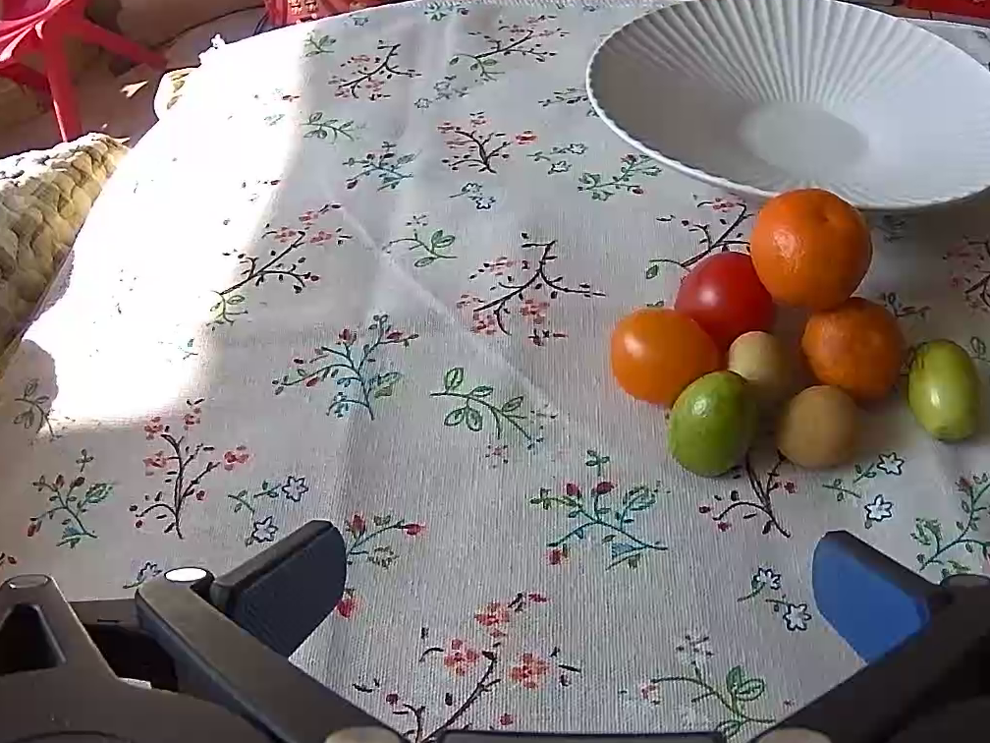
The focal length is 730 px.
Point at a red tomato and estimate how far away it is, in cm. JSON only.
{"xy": [725, 293], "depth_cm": 24.5}
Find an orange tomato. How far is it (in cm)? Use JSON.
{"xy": [659, 351], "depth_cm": 23.6}
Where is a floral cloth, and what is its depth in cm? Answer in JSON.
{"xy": [348, 289], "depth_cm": 29.2}
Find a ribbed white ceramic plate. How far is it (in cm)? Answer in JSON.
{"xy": [757, 93], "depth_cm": 36.1}
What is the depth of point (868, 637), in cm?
10.8
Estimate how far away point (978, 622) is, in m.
0.079
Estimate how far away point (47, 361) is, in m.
0.268
